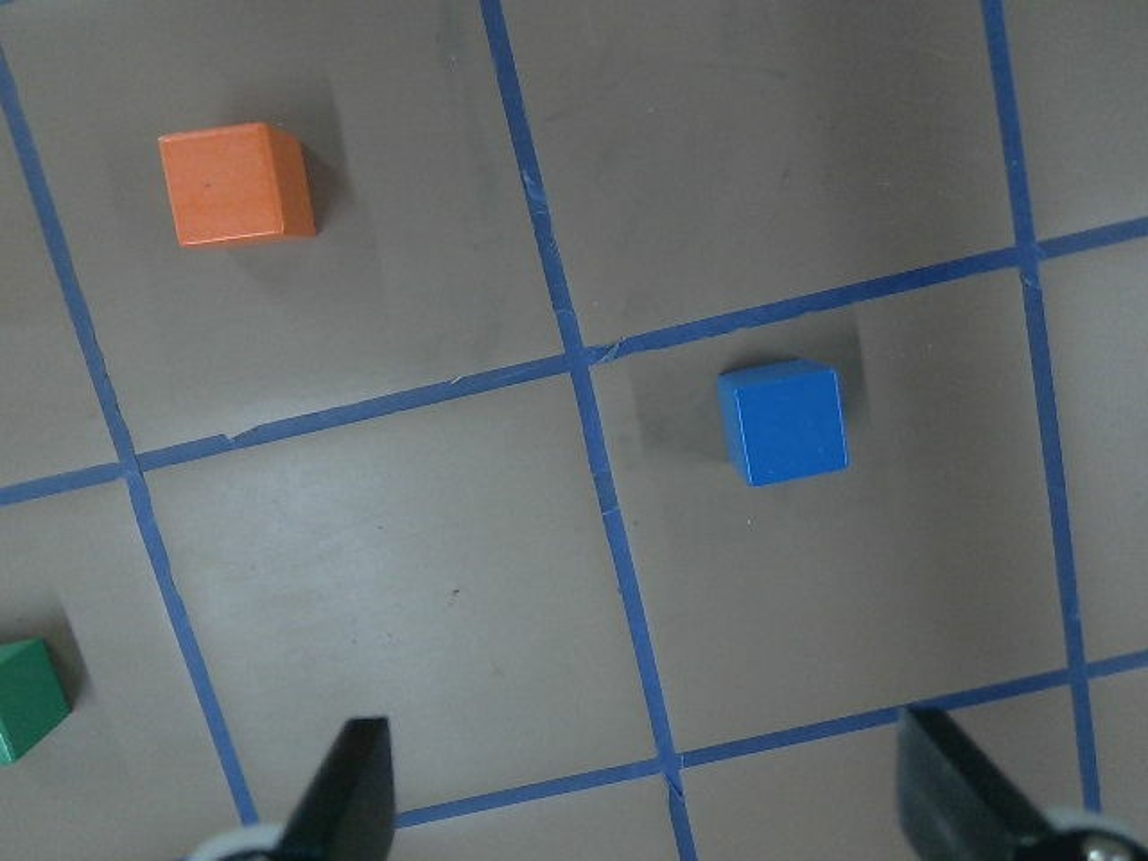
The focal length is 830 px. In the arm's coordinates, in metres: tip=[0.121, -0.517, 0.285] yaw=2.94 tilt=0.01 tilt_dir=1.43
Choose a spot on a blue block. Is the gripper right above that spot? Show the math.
Blue block: pixel (782, 417)
Going straight down, the gripper lands at: (600, 470)
Error right in the picture ~ 0.084 m
Error up in the picture ~ 0.033 m
Picture right, in the arm's axes = (cos(yaw), sin(yaw)) = (cos(2.94), sin(2.94)) = (-0.980, 0.200)
Picture up, in the arm's axes = (-sin(yaw), cos(yaw)) = (-0.200, -0.980)
Move = error right * picture right + error up * picture up = 0.084 * (-0.980, 0.200) + 0.033 * (-0.200, -0.980) = (-0.089, -0.016) m
Target = tip + move = (0.121, -0.517) + (-0.089, -0.016) = (0.032, -0.533) m
Length of the move = sqrt((-0.089)**2 + (-0.016)**2) = 0.090 m
Lined up (within 0.02 m)? 0.090 >= 0.02, so no
